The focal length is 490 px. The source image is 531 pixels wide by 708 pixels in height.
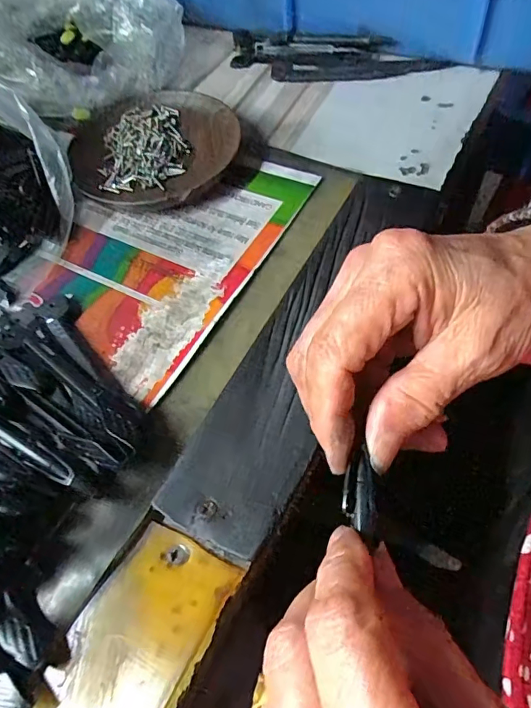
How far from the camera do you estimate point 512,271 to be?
0.171 m

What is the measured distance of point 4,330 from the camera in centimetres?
25.5

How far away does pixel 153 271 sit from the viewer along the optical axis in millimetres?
283

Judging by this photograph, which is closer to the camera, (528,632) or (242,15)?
(528,632)

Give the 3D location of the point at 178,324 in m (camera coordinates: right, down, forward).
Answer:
(-0.046, -0.016, 0.260)

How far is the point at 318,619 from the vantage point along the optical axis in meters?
0.125

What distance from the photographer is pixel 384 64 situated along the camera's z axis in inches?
15.12

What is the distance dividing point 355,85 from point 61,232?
24.7 cm

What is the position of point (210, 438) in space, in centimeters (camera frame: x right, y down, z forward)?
(-2.4, 3.7, 21.3)

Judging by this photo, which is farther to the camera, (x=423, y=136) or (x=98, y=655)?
(x=423, y=136)

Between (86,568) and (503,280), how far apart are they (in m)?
0.190

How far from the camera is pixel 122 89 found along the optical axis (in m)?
0.361

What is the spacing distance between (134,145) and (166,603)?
28.7 centimetres

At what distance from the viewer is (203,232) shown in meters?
0.299

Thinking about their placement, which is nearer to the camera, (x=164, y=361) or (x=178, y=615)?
(x=178, y=615)

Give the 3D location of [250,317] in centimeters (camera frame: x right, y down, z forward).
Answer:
(-0.8, -1.9, 25.8)

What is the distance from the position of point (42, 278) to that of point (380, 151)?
0.234 metres

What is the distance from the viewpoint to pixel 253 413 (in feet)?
0.715

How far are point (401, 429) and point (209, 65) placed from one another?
37.5cm

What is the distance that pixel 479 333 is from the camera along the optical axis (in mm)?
169

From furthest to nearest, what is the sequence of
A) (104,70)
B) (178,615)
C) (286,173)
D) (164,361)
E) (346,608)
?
(104,70), (286,173), (164,361), (178,615), (346,608)

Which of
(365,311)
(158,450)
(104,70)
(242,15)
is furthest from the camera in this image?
(242,15)

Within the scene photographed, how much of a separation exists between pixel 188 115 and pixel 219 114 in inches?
0.96
